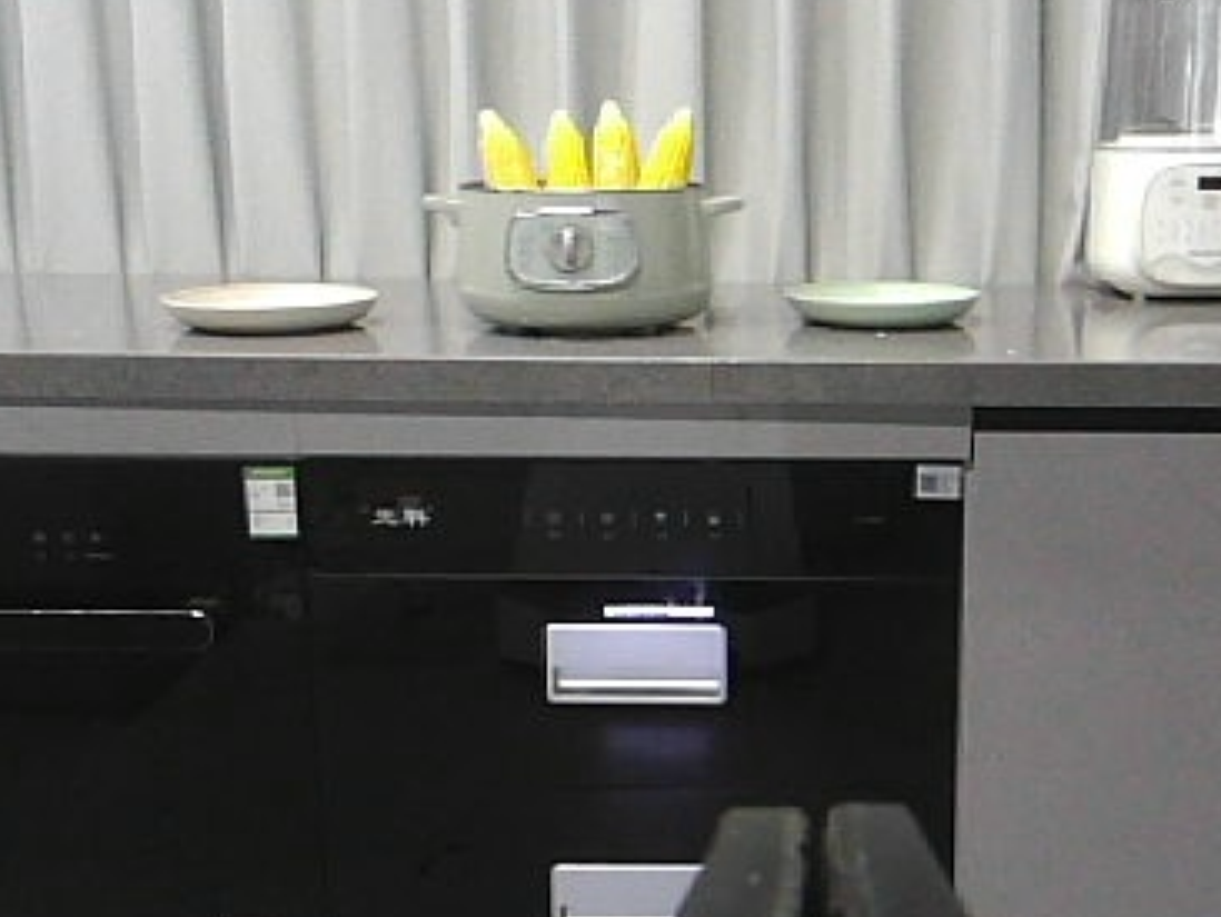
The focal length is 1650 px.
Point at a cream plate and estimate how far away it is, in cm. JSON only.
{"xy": [268, 305], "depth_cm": 155.7}
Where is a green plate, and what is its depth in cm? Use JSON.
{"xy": [882, 301], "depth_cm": 163.4}
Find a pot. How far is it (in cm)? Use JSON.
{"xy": [578, 261], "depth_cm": 149.2}
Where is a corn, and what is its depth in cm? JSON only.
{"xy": [612, 151], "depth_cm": 166.4}
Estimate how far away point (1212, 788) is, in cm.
152.9
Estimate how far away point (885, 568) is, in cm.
148.1
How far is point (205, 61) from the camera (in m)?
2.00
